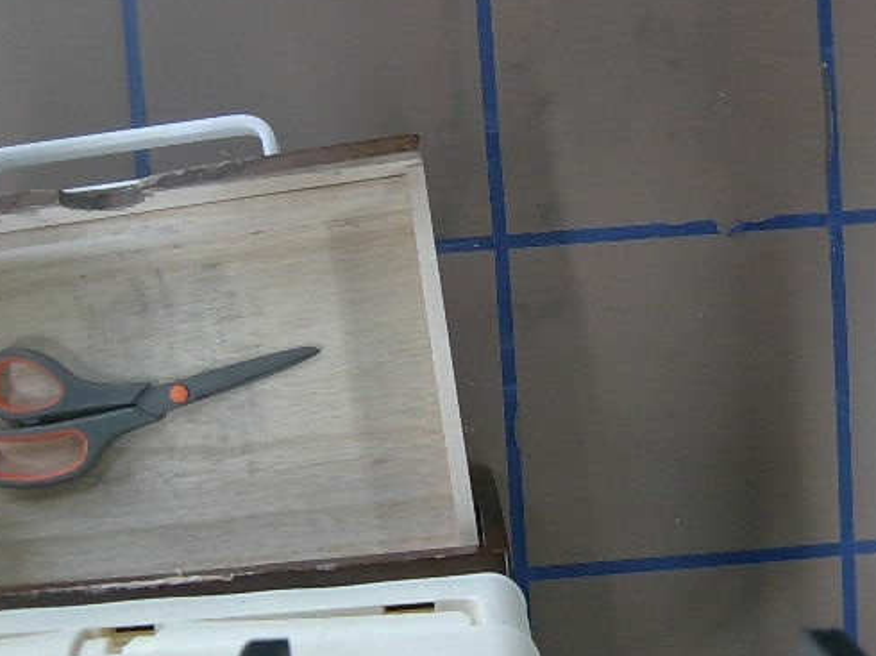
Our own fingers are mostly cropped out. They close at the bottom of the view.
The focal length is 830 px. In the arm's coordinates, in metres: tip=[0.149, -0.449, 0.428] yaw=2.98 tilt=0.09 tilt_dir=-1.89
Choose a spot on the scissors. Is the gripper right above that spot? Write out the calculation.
Scissors: pixel (67, 417)
Where the gripper would land: (488, 425)
Offset right in the image: about -0.236 m
Offset up in the image: about 0.020 m
Image right, in the arm's axes = (cos(yaw), sin(yaw)) = (cos(2.98), sin(2.98)) = (-0.987, 0.161)
Image up, in the arm's axes = (-sin(yaw), cos(yaw)) = (-0.161, -0.987)
Move = offset right * image right + offset up * image up = -0.236 * (-0.987, 0.161) + 0.020 * (-0.161, -0.987) = (0.230, -0.058) m
Goal = tip + move = (0.149, -0.449) + (0.230, -0.058) = (0.379, -0.507) m
Length of the move = sqrt(0.230^2 + (-0.058)^2) = 0.237 m
Lined up (within 0.02 m)? 0.237 >= 0.02, so no
